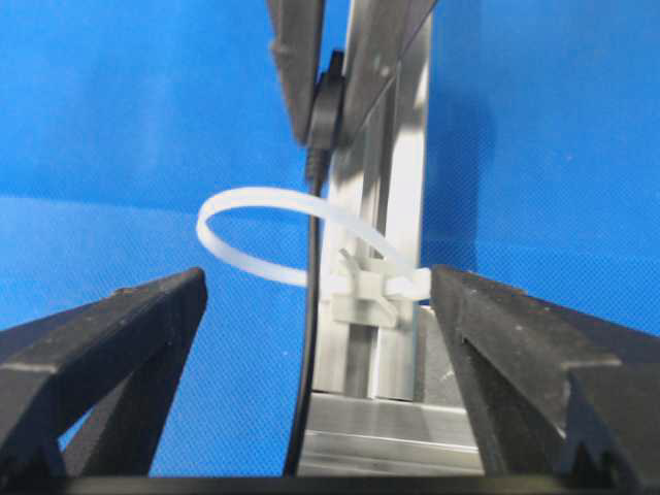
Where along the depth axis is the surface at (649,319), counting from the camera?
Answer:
222 millimetres
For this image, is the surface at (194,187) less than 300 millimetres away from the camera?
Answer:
yep
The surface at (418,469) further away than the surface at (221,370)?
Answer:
nope
